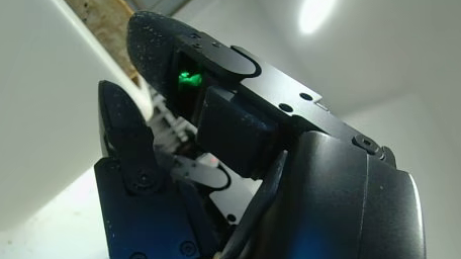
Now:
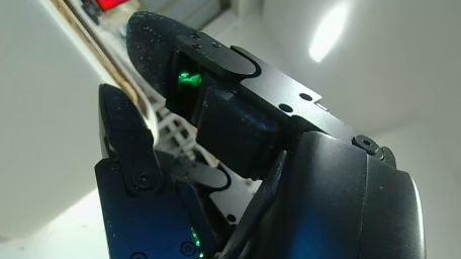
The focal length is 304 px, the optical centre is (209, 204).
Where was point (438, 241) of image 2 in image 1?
[432, 212]
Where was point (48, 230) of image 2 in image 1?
[37, 220]
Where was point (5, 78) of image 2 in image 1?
out of view
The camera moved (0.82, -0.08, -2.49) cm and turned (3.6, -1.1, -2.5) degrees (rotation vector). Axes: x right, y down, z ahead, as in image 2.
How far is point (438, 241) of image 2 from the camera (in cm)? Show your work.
Same point in image 1: (432, 212)
Lens distortion: small
With the camera's turn undone = (432, 212) rotated by (-3.6, 1.1, 2.5) degrees = (441, 241)
Disparity in x = 441 - 438 = 3 px, too small to triangulate
Estimated depth ≈ 304.5 cm
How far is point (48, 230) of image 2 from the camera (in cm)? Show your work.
Same point in image 1: (37, 220)
Lens distortion: small
With the camera's turn undone = (37, 220) rotated by (-3.6, 1.1, 2.5) degrees = (43, 232)
Disparity in x = 43 - 48 = -5 px, too small to triangulate
Estimated depth ≈ 31.7 cm
